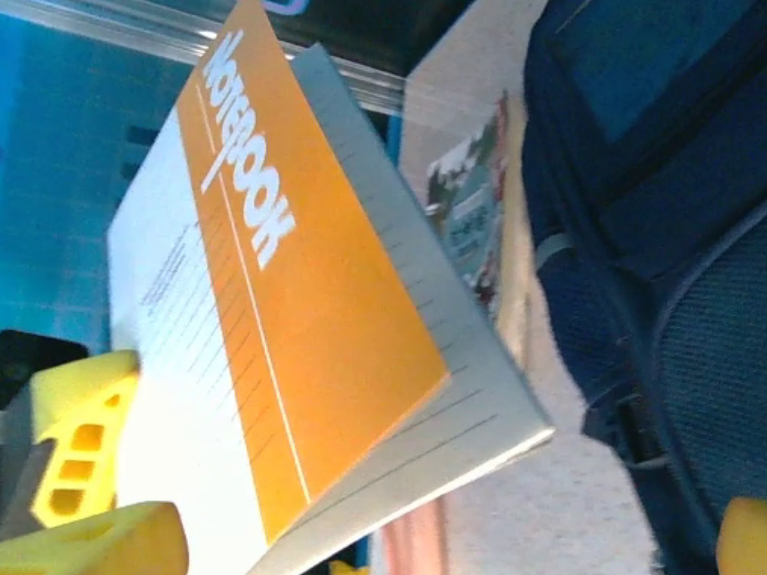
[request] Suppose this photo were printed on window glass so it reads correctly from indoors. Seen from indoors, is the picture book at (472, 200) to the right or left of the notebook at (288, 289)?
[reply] right
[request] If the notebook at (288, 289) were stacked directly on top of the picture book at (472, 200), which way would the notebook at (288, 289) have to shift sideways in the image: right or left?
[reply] right
